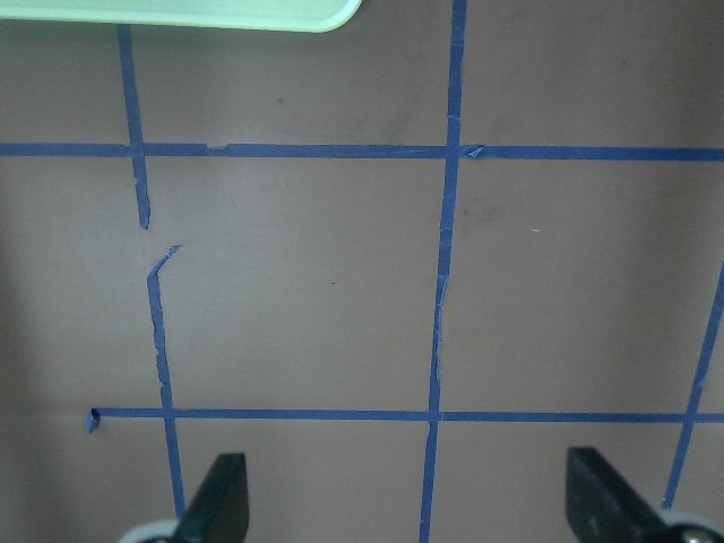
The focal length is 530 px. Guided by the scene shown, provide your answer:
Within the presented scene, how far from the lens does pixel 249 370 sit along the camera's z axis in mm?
466

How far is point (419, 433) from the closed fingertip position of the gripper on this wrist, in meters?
0.342

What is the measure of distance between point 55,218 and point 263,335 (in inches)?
7.49

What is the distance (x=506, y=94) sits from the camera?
39.2 cm

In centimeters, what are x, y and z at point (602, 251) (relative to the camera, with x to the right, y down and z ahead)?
(19.7, -1.8, 43.2)

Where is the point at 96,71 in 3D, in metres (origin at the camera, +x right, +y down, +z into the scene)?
(-0.196, -0.148, 0.385)

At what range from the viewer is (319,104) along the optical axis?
1.290ft

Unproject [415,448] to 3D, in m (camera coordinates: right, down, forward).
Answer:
(0.049, 0.165, 0.493)

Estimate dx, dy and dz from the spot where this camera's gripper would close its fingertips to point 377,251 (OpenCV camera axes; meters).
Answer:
(-0.001, -0.076, 0.270)

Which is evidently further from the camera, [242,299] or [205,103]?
[242,299]

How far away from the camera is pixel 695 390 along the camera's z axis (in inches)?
18.65

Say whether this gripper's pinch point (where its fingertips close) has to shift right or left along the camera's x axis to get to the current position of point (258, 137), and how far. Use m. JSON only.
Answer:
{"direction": "left", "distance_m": 0.092}

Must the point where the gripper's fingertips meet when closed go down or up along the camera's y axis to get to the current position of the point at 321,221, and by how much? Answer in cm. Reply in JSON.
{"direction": "up", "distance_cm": 10.0}

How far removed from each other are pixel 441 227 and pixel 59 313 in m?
0.331

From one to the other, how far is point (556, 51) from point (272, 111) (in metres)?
0.213

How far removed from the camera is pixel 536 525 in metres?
0.523

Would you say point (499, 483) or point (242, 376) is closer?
point (242, 376)

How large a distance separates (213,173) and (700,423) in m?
0.488

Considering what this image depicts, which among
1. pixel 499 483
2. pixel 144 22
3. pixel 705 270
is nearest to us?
pixel 144 22

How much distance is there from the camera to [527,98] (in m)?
0.393

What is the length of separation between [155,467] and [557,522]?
397 mm

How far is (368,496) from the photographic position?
511 mm

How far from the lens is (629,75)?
38.7 cm

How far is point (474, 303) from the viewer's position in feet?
1.464

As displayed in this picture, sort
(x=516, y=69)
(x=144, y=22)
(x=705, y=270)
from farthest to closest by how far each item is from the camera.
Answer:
1. (x=705, y=270)
2. (x=516, y=69)
3. (x=144, y=22)

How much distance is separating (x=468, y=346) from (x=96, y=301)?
0.321 m
